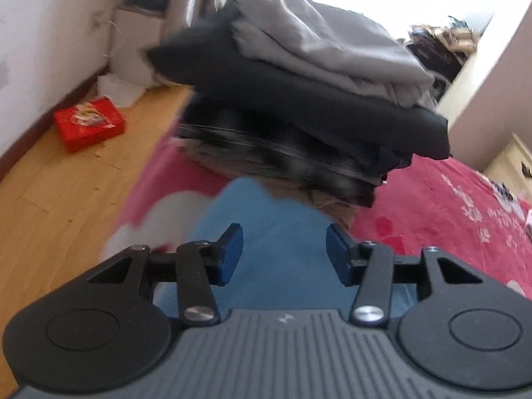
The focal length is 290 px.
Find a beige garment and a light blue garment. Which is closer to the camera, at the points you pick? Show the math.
Beige garment: at (343, 213), depth ≈ 36.1 cm
Light blue garment: at (285, 270), depth ≈ 19.9 cm
Comparison: 19.9 < 36.1
Closer to the camera: light blue garment
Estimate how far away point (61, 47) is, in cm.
74.3
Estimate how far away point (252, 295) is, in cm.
17.6
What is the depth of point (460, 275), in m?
0.074
